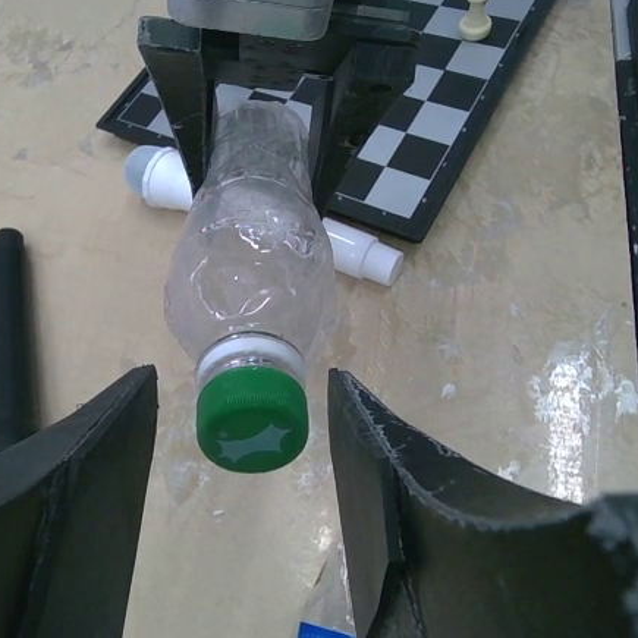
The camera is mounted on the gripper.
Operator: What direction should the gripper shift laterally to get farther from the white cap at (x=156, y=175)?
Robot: right
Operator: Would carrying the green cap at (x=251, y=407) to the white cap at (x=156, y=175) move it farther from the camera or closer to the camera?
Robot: farther
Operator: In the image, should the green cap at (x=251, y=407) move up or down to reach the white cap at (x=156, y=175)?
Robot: up
